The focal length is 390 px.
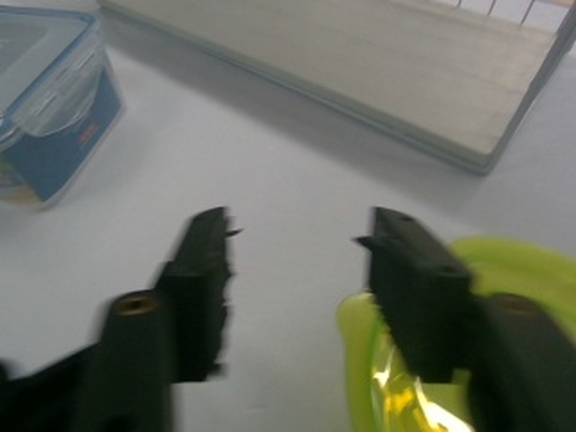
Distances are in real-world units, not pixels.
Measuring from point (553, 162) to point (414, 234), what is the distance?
0.208 meters

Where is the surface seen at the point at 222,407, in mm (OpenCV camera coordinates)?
(-29, 85, 172)

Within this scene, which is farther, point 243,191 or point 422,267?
point 243,191

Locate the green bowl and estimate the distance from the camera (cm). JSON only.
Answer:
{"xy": [569, 297], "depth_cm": 19.3}

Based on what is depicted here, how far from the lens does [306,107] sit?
0.933 ft

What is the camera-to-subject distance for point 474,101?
0.260m

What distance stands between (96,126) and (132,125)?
3.0cm

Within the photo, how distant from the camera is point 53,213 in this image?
238 millimetres

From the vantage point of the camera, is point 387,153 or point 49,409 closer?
point 49,409

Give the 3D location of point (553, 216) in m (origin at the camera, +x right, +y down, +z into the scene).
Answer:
(0.146, 0.000, 0.223)

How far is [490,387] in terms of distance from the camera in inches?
2.49

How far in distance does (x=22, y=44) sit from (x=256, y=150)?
15.4 cm

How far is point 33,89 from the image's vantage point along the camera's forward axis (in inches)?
7.96

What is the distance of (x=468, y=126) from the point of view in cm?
24.7

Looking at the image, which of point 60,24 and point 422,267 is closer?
point 422,267

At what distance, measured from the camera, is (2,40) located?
0.225 meters

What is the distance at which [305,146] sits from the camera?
0.262 meters

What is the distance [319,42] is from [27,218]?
9.56 inches
